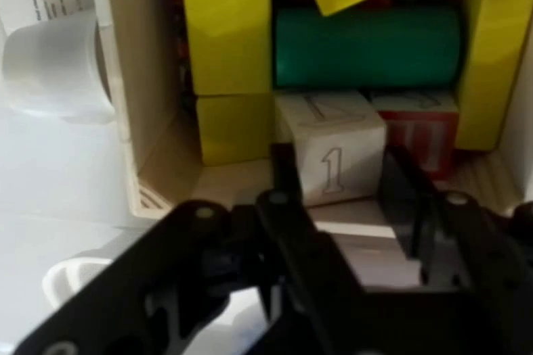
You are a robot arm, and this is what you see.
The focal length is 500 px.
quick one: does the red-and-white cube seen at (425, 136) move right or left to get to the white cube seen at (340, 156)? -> left
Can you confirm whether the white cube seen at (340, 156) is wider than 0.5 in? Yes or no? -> yes
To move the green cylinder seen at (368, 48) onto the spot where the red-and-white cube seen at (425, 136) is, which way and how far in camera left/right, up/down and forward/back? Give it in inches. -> right 0.8 in; down 1.2 in; forward 0.1 in
